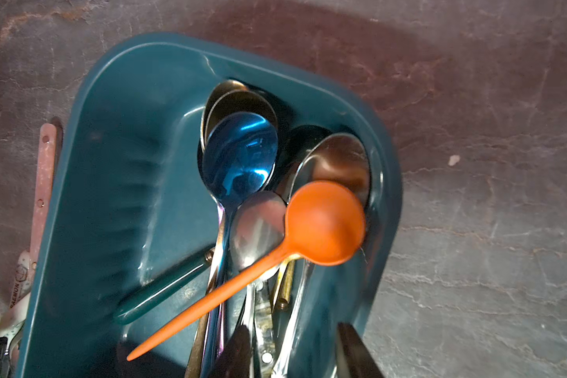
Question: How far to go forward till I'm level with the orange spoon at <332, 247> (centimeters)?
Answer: I'd say 2.8 centimeters.

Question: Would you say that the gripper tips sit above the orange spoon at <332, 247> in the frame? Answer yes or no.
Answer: No.

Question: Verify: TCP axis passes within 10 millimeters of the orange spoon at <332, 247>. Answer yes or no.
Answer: No

